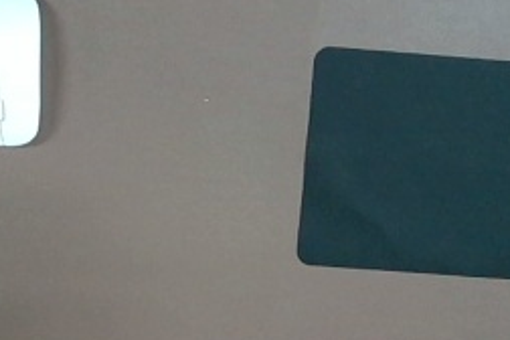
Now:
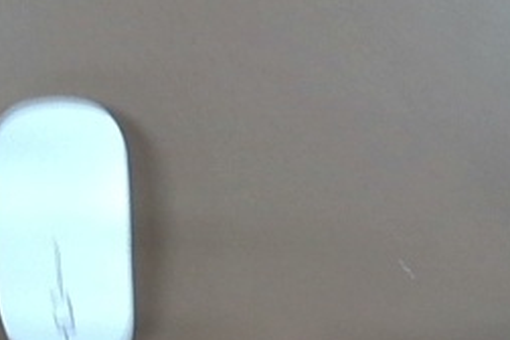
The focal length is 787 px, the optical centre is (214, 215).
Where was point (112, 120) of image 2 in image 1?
[34, 0]
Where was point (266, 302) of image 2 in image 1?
[121, 116]
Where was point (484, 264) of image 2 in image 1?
[251, 98]
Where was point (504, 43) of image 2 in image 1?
out of view
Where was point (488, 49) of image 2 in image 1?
out of view
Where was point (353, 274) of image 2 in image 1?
[173, 101]
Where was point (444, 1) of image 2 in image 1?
out of view
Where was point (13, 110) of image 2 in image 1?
out of view
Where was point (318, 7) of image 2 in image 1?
out of view
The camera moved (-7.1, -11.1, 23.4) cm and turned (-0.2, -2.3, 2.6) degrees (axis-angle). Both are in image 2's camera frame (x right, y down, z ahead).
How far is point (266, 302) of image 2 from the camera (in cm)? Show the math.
Same point in image 1: (121, 116)
Lens distortion: small
With the camera's turn undone = (121, 116) rotated by (0.2, 2.3, -2.6) degrees = (148, 117)
Parallax in y = 117 - 302 = -185 px
Pixels from centre = 117 - 215 = -98 px
Depth = (focal length * move down - pixels from centre * move ahead) / parallax = (787 * (-11.1) - (-98) * 23.4) / (-185) = (-8735.7 - (-2293.2)) / (-185) = -6442.5 / (-185) = 34.8 cm
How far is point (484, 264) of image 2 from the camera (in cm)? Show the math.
Same point in image 1: (251, 98)
Lens distortion: small
With the camera's turn undone = (251, 98) rotated by (0.2, 2.3, -2.6) degrees = (277, 93)
Parallax in x = 277 - 484 = -207 px
Pixels from centre = 277 - 214 = 63 px
Depth = (focal length * move right - pixels from centre * move ahead) / parallax = (787 * (-7.1) - 63 * 23.4) / (-207) = (-5587.7 - 1474.2) / (-207) = -7061.9 / (-207) = 34.1 cm
